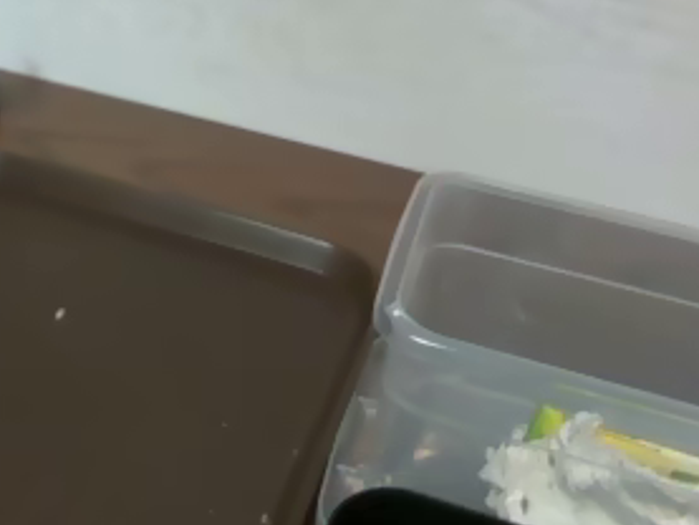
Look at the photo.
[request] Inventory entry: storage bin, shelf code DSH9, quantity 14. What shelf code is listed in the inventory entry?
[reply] The shelf code listed is DSH9.
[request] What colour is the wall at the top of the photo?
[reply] It is a pale greyish white.
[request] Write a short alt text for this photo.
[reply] Brown tray beside a clear plastic container
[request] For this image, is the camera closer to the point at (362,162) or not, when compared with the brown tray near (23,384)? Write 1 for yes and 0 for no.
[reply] 0
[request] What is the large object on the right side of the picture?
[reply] It is a clear plastic container.
